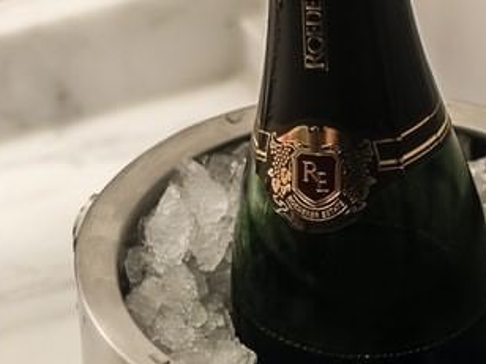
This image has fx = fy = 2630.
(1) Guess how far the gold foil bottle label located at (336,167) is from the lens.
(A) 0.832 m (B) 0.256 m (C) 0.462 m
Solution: (A) 0.832 m
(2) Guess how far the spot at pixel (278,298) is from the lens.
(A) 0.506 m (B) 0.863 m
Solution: (B) 0.863 m
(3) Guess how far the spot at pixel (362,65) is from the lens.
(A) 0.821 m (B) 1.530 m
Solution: (A) 0.821 m
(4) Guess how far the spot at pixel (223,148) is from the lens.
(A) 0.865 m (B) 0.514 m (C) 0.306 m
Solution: (A) 0.865 m
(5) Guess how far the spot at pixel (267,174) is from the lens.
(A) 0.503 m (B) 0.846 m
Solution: (B) 0.846 m
